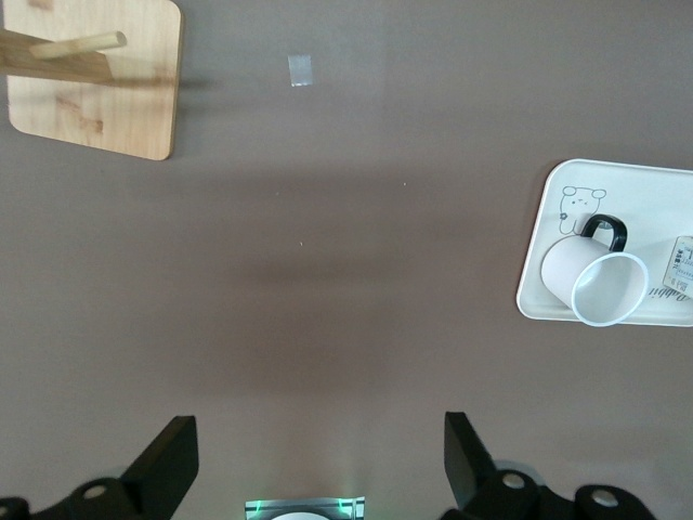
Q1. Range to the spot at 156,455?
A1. 12.1 cm

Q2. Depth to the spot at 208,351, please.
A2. 56.5 cm

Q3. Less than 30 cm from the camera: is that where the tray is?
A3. no

